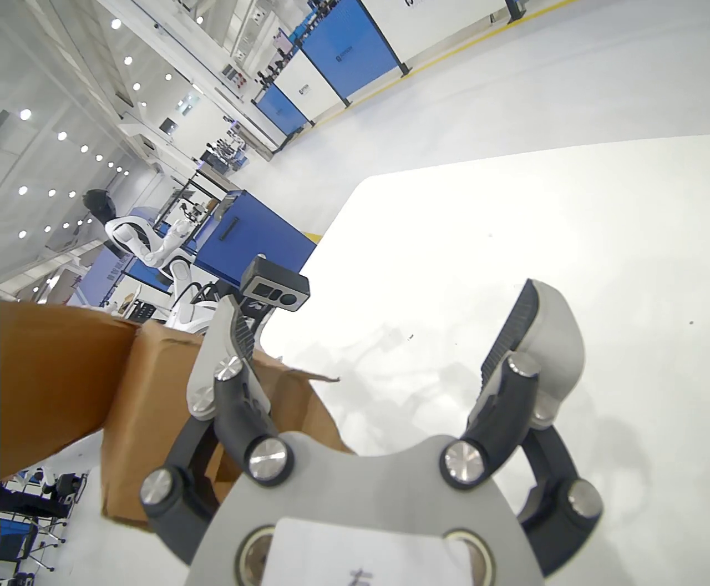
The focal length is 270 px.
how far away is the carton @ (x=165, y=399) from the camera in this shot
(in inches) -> 4.8 in
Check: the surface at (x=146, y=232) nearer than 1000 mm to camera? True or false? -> false
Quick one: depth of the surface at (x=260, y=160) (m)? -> 5.538 m
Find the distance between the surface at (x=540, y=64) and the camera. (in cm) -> 174.7 cm
